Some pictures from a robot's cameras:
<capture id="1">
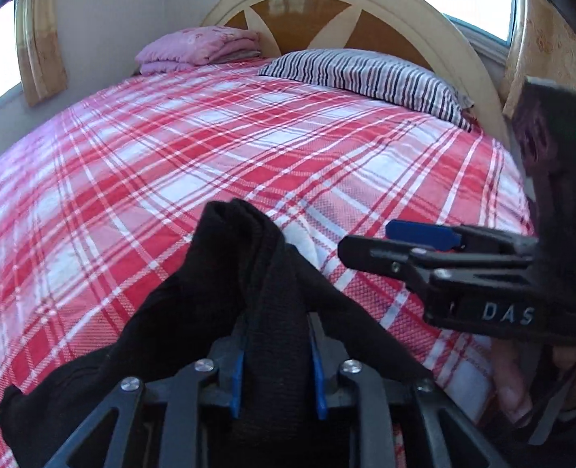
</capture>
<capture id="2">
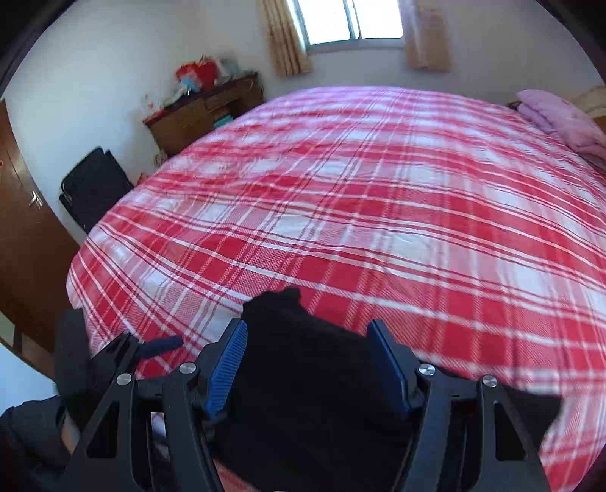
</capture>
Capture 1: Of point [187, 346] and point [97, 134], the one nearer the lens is point [187, 346].
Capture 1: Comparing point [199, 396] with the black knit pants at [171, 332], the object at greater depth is the black knit pants at [171, 332].
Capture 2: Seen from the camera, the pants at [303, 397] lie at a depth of 16 centimeters.
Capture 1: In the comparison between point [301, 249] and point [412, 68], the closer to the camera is point [301, 249].
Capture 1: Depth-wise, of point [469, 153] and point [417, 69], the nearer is point [469, 153].
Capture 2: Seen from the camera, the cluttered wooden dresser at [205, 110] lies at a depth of 156 centimeters.
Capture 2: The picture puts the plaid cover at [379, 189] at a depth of 34 centimeters.
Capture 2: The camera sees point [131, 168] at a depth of 157 centimeters.
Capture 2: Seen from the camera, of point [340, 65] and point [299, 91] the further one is point [340, 65].
